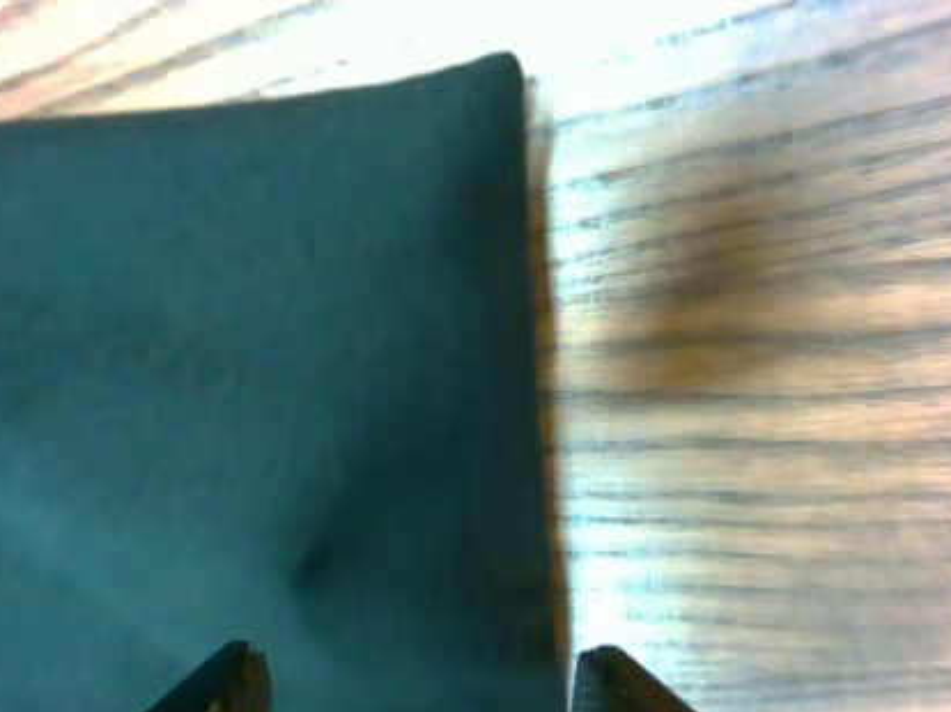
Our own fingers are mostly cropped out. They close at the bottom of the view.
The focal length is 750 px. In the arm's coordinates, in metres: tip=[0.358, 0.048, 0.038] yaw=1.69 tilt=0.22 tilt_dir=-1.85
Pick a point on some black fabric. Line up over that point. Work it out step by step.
Black fabric: pixel (116, 398)
Where the gripper would land: (467, 526)
Offset right in the image ~ -0.067 m
Offset up in the image ~ 0.019 m
Image right, in the arm's axes = (cos(yaw), sin(yaw)) = (cos(1.69), sin(1.69)) = (-0.119, 0.993)
Image up, in the arm's axes = (-sin(yaw), cos(yaw)) = (-0.993, -0.119)
Move = offset right * image right + offset up * image up = -0.067 * (-0.119, 0.993) + 0.019 * (-0.993, -0.119) = (-0.011, -0.069) m
New position = tip + move = (0.358, 0.048) + (-0.011, -0.069) = (0.347, -0.021) m
Length of the move = sqrt((-0.011)**2 + (-0.069)**2) = 0.070 m
Lined up already (within 0.02 m)? 0.070 >= 0.02, so no
